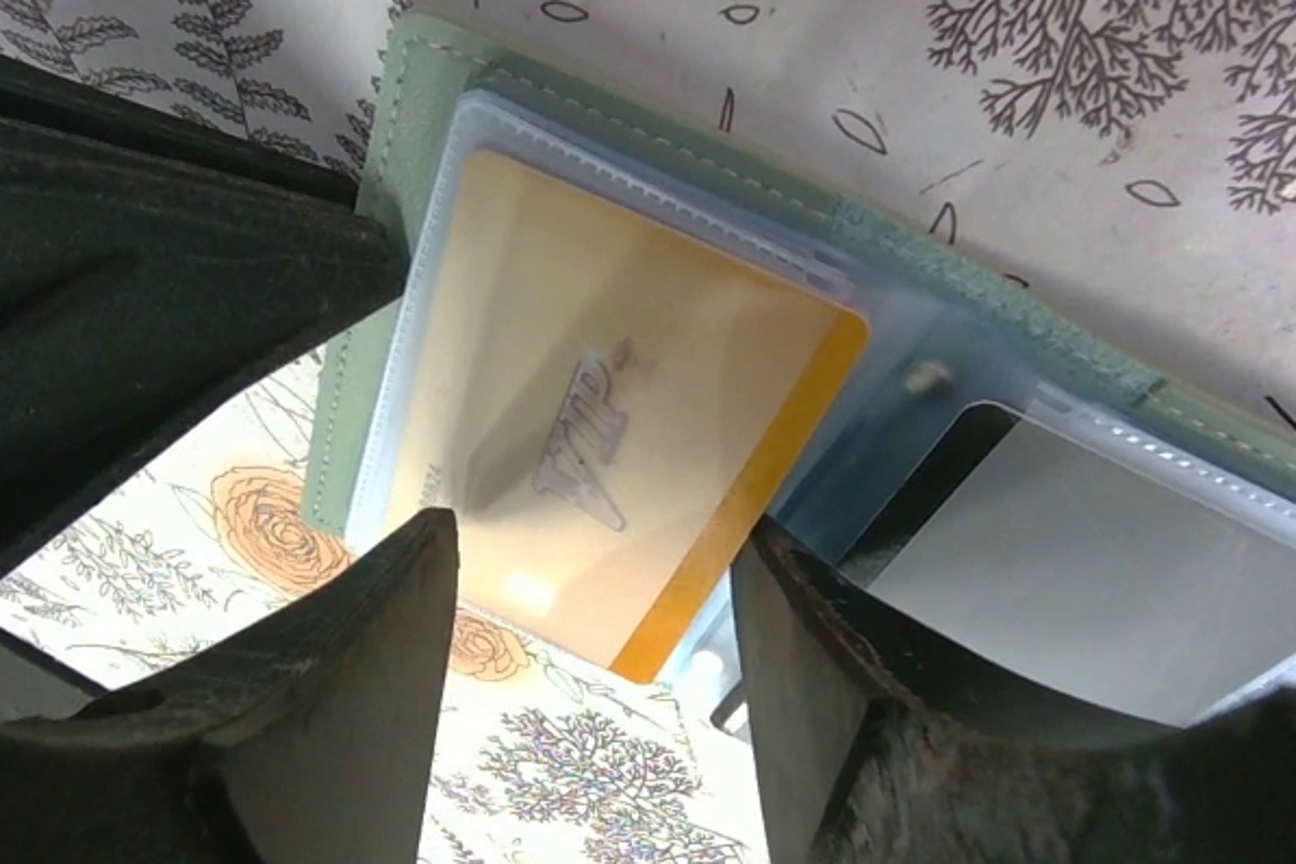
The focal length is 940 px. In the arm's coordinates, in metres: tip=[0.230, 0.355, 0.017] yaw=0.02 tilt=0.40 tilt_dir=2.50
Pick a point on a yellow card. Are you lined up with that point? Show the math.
Yellow card: at (626, 407)
Going straight down, the gripper lands at: (592, 529)
Offset right in the image ≈ 0.005 m
Offset up in the image ≈ 0.025 m
Image right, in the arm's axes = (cos(yaw), sin(yaw)) = (cos(0.02), sin(0.02)) = (1.000, 0.020)
Image up, in the arm's axes = (-sin(yaw), cos(yaw)) = (-0.020, 1.000)
Move = offset right · image right + offset up · image up = 0.005 · (1.000, 0.020) + 0.025 · (-0.020, 1.000) = (0.005, 0.025) m
Goal = tip + move = (0.230, 0.355) + (0.005, 0.025) = (0.235, 0.380) m
Distance to move = √(0.005² + 0.025²) = 0.025 m
Lined up (within 0.02 m)? 0.025 ≥ 0.02, so no
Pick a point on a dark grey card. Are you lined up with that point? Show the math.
Dark grey card: at (1101, 578)
Going straight down, the gripper lands at: (592, 529)
Offset right in the image ≈ 0.072 m
Offset up in the image ≈ 0.010 m (as if seen from straight overhead; perspective puts the point's pixel below the landing spot)
Image right, in the arm's axes = (cos(yaw), sin(yaw)) = (cos(0.02), sin(0.02)) = (1.000, 0.020)
Image up, in the arm's axes = (-sin(yaw), cos(yaw)) = (-0.020, 1.000)
Move = offset right · image right + offset up · image up = 0.072 · (1.000, 0.020) + 0.010 · (-0.020, 1.000) = (0.072, 0.011) m
Goal = tip + move = (0.230, 0.355) + (0.072, 0.011) = (0.302, 0.366) m
Distance to move = √(0.072² + 0.011²) = 0.073 m
Lined up (within 0.02 m)? 0.073 ≥ 0.02, so no
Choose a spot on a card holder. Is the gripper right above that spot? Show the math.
Card holder: at (394, 168)
Going straight down, the gripper lands at: (592, 529)
Offset right in the image ≈ -0.029 m
Offset up in the image ≈ 0.056 m
Image right, in the arm's axes = (cos(yaw), sin(yaw)) = (cos(0.02), sin(0.02)) = (1.000, 0.020)
Image up, in the arm's axes = (-sin(yaw), cos(yaw)) = (-0.020, 1.000)
Move = offset right · image right + offset up · image up = -0.029 · (1.000, 0.020) + 0.056 · (-0.020, 1.000) = (-0.030, 0.055) m
Goal = tip + move = (0.230, 0.355) + (-0.030, 0.055) = (0.200, 0.410) m
Distance to move = √((-0.030)² + 0.055²) = 0.063 m
Lined up (within 0.02 m)? 0.063 ≥ 0.02, so no
